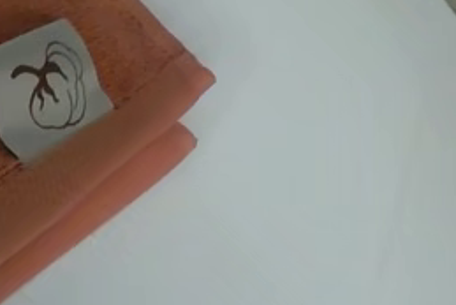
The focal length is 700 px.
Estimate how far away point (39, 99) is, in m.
0.201
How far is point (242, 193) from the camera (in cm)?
27.0
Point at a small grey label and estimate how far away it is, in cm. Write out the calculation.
Pixel: (46, 90)
Edges: (18, 37), (64, 140)
Apparent span = sqrt((64 - 18)^2 + (140 - 37)^2) = 113 px
True span ≈ 3.3 cm
Depth = focal length * true span / apparent span = 700 * 3.3 / 113 = 20.4 cm
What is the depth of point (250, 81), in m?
0.315
